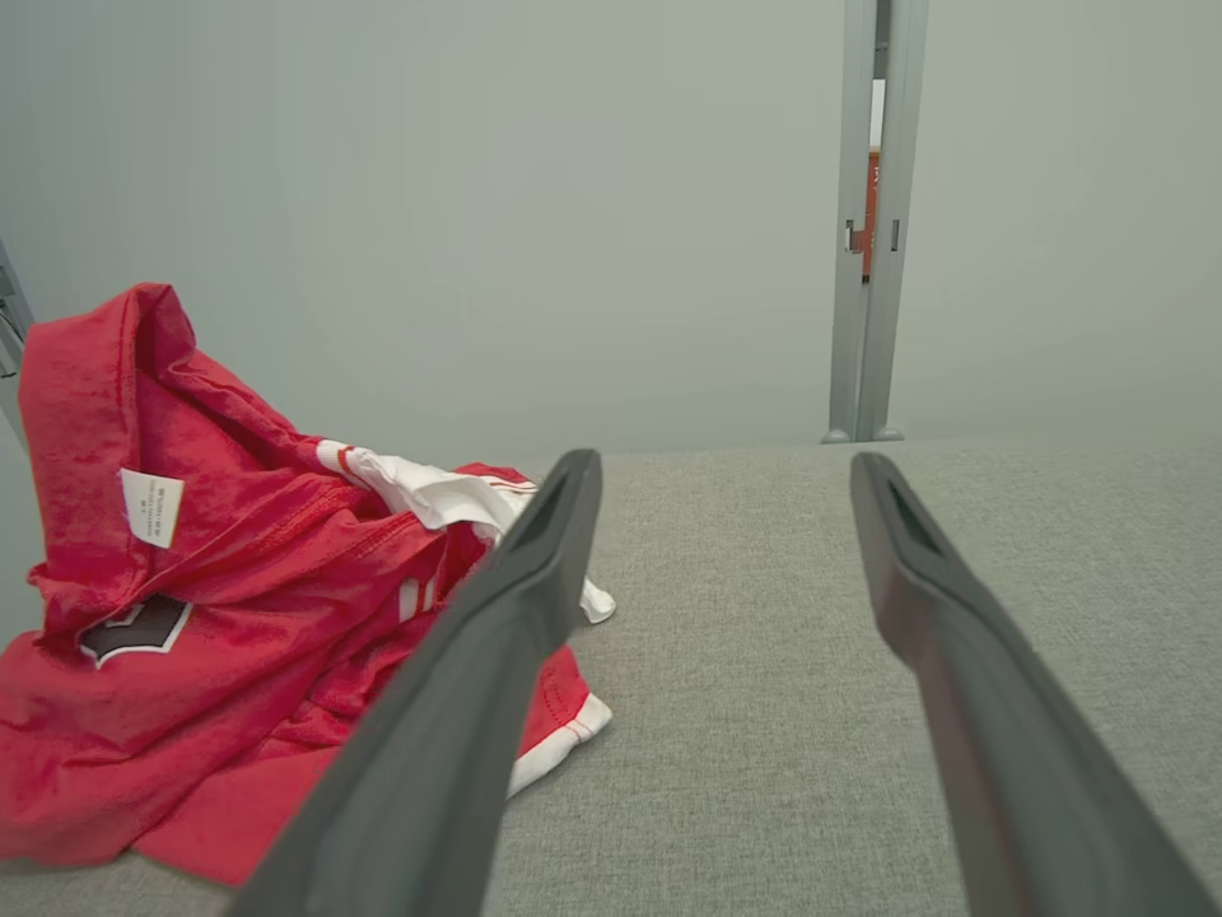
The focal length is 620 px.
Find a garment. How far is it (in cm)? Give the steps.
Pixel: (211, 637)
Edges: (42, 862), (280, 415)
Size in the image = √((280 − 42)² + (862 − 415)²) = 506 px
Actual size ≈ 18.2 cm
Depth = focal length × actual size / size in the image = 620 × 18.2 / 506 = 22.3 cm
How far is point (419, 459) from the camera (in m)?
0.801
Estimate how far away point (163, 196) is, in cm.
65.8
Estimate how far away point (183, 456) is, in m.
0.245
